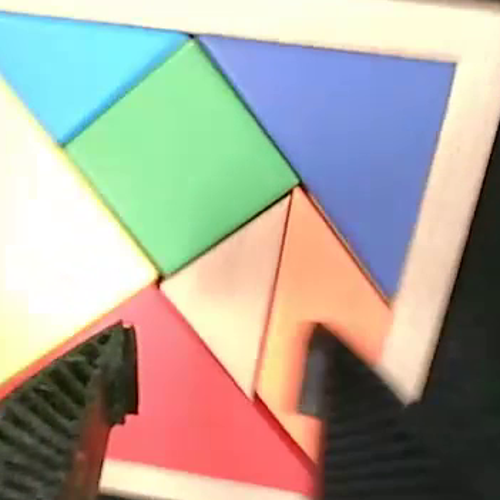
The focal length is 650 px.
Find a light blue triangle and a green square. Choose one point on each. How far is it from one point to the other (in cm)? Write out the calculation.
Light blue triangle: pixel (76, 54), depth: about 13.6 cm
Green square: pixel (181, 155), depth: about 14.0 cm
Gap in the image plane: about 3.0 cm
Depth gap = 14.0 - 13.6 = 0.4 cm
Distance = sqrt(gap in the image plane^2 + depth gap^2) = sqrt(3.0^2 + 0.4^2) = 3.0 cm
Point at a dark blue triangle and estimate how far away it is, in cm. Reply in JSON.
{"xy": [352, 126], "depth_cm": 13.4}
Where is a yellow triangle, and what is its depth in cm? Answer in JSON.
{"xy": [24, 247], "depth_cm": 15.3}
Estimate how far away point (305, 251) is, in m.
0.146
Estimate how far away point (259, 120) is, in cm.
13.7
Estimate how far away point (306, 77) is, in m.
0.132
